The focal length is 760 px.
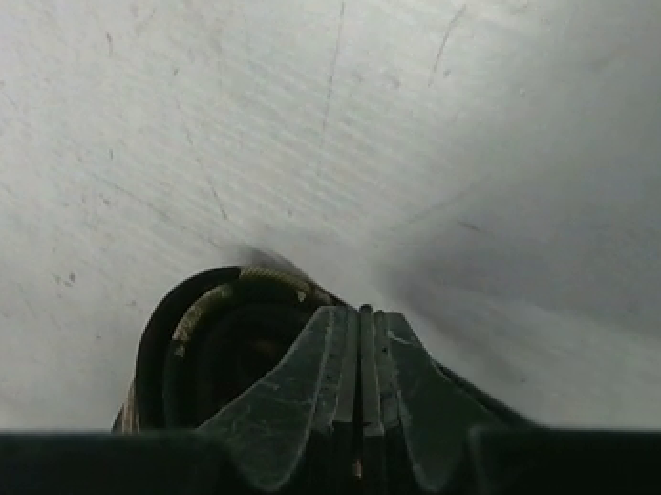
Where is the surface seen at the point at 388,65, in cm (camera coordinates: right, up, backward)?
(1.1, 3.3, -13.6)

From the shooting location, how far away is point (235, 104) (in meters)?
0.160

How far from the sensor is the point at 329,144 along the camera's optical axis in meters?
0.154

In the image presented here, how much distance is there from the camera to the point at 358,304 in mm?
174

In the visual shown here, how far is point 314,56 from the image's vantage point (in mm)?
143

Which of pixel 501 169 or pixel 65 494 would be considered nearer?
pixel 65 494

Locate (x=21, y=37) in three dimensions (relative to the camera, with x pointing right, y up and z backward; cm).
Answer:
(-7.5, 5.1, -18.1)

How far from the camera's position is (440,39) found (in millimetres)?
127

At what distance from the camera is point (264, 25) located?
0.144 metres

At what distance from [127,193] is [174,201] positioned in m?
0.016

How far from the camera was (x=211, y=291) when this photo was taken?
172 mm

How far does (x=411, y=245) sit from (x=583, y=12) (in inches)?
2.50

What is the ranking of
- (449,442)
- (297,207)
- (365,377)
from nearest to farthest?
(449,442)
(365,377)
(297,207)

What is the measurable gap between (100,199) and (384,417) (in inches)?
5.64

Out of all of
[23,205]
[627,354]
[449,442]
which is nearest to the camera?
[449,442]

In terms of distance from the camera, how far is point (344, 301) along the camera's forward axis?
18.1cm

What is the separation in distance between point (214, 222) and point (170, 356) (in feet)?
0.118

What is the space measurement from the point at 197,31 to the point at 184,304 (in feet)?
0.201

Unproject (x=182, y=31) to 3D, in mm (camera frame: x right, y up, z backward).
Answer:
(-31, 45, -155)

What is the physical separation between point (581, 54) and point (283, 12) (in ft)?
0.184

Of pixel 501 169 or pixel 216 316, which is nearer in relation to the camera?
pixel 501 169

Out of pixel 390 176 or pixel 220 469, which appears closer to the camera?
pixel 220 469

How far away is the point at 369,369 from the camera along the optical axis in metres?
0.100
